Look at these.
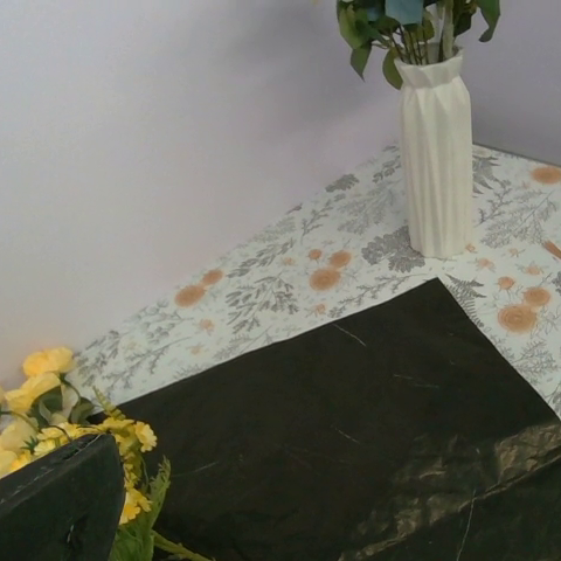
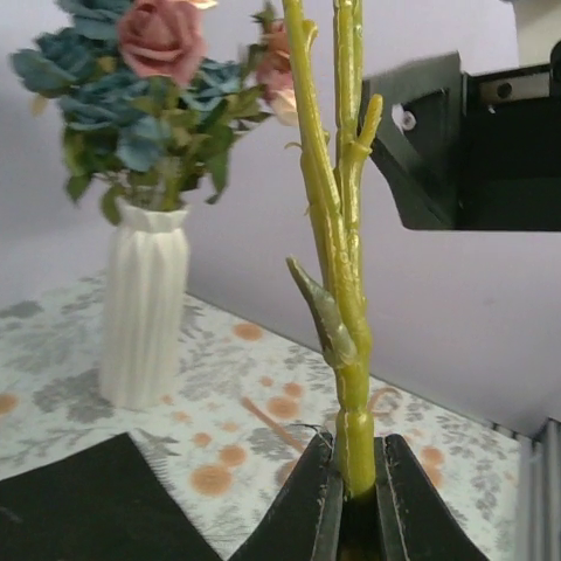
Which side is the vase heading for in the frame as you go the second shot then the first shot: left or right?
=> Right.
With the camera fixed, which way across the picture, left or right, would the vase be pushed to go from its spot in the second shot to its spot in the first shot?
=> Right.
